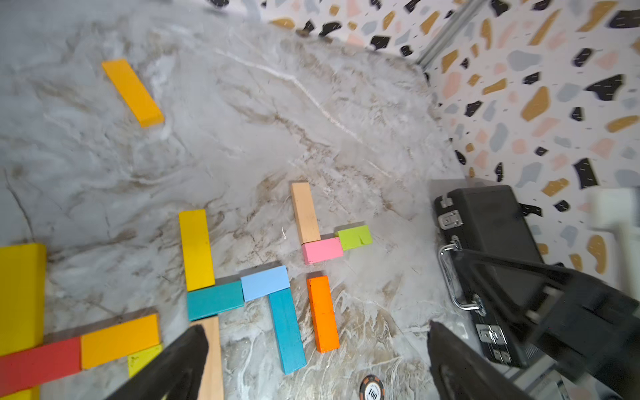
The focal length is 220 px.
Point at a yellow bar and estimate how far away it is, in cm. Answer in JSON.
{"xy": [195, 250], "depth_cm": 27.1}
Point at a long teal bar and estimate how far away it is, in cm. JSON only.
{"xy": [287, 330], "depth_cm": 28.4}
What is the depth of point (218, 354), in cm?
24.9
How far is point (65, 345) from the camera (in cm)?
20.7
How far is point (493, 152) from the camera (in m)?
0.56
